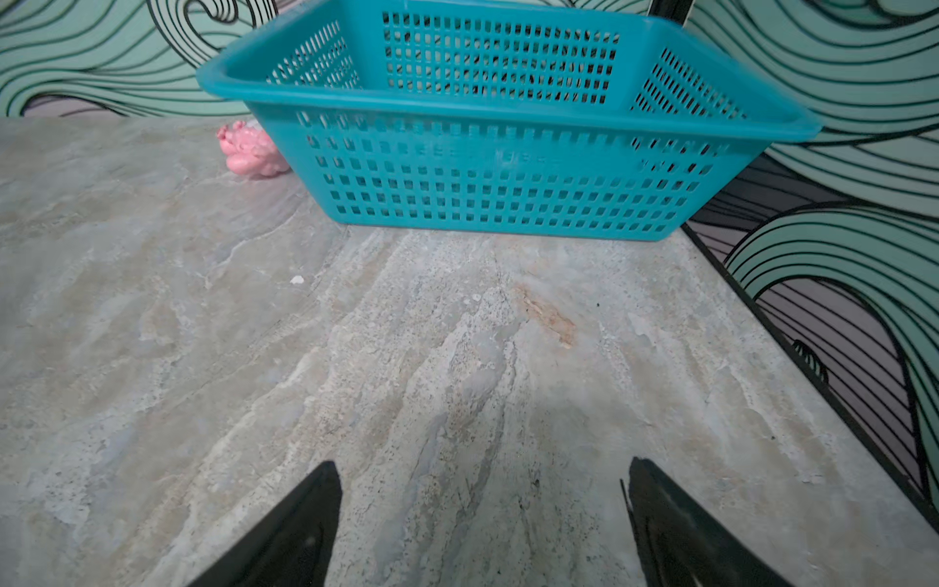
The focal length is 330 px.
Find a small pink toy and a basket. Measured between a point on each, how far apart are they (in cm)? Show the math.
Small pink toy: at (256, 157), depth: about 27.1 cm
Basket: at (493, 117), depth: about 17.0 cm
Difference in the image plane: about 19.3 cm
Depth difference = 27.1 - 17.0 = 10.1 cm
Total distance = sqrt(difference in the image plane^2 + depth difference^2) = sqrt(19.3^2 + 10.1^2) = 21.8 cm
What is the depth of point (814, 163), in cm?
26.2
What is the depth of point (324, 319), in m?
0.207
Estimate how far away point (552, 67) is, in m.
0.376
